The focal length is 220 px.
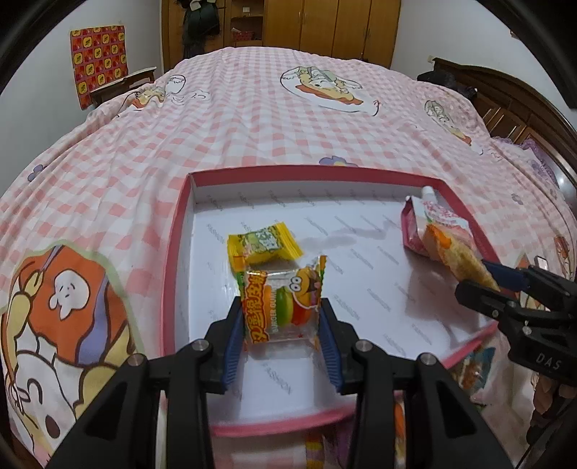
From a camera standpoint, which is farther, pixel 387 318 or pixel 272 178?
pixel 272 178

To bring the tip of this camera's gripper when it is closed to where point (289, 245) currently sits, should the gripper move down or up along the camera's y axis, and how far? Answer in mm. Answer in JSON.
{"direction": "up", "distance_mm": 35}

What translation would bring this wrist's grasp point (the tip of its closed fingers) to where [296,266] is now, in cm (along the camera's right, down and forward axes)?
(1.2, -2.1, 2.1)

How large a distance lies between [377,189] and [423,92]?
2.984 feet

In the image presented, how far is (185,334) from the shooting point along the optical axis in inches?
4.41

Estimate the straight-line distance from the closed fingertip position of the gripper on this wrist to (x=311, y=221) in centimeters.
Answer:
7.8

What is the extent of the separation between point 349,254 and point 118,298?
0.17m

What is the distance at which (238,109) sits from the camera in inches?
13.15

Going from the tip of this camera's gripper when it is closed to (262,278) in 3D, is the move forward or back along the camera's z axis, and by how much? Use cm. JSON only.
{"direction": "back", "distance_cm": 2.7}

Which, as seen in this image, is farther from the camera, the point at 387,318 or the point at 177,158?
the point at 177,158

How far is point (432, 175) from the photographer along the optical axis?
0.27m

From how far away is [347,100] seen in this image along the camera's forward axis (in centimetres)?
46.8

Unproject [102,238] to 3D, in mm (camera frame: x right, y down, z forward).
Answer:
(-145, -7, 138)

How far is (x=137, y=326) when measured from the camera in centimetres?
10.1

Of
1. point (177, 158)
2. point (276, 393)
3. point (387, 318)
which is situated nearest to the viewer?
point (276, 393)

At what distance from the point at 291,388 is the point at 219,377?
5.9cm

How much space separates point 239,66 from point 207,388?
2.443 ft

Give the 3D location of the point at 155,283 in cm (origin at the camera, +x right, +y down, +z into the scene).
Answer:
(-7.7, 2.3, 12.1)

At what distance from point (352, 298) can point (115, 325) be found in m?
0.16

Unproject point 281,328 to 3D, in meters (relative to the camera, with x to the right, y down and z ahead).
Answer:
(0.001, 0.040, 0.104)

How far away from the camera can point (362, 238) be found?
0.571 feet

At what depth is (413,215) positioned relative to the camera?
0.546 feet

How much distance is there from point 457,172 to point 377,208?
0.25 m

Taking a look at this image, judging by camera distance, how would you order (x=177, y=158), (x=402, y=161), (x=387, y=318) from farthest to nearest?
(x=402, y=161), (x=177, y=158), (x=387, y=318)

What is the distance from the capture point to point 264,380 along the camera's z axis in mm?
106

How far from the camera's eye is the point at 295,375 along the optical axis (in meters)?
0.11

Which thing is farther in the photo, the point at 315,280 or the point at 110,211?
the point at 110,211
